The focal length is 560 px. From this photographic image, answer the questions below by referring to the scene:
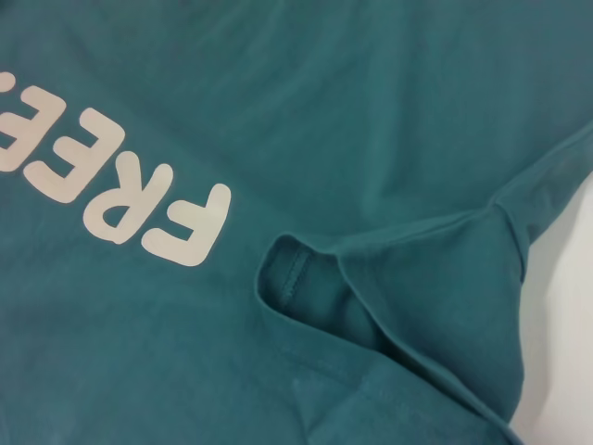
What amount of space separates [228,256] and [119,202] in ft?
0.220

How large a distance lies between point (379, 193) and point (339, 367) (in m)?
0.092

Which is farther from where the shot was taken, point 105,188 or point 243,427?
point 105,188

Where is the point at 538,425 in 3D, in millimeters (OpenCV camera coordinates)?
(101, 85, 242)

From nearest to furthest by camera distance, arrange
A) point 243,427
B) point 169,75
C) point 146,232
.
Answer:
point 243,427, point 146,232, point 169,75

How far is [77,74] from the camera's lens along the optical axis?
33.4cm

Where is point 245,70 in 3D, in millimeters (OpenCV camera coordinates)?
(-33, -90, 329)

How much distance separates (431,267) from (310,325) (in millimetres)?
62

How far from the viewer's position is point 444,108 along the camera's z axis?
308 mm

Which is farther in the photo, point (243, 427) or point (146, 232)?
point (146, 232)

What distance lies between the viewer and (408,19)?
0.336 m

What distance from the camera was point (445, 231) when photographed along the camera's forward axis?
0.860ft

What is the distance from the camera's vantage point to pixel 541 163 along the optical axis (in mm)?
285

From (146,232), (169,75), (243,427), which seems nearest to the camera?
(243,427)

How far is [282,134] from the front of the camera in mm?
308

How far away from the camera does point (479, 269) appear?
0.845ft

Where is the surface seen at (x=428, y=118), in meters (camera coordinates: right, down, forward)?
(0.069, -0.058, 0.306)

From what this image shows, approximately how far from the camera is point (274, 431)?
243 millimetres

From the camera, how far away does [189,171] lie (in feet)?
0.993

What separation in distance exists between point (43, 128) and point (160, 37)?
0.088 metres

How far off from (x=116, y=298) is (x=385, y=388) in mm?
135

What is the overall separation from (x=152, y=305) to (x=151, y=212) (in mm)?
51

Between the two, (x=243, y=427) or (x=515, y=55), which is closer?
(x=243, y=427)
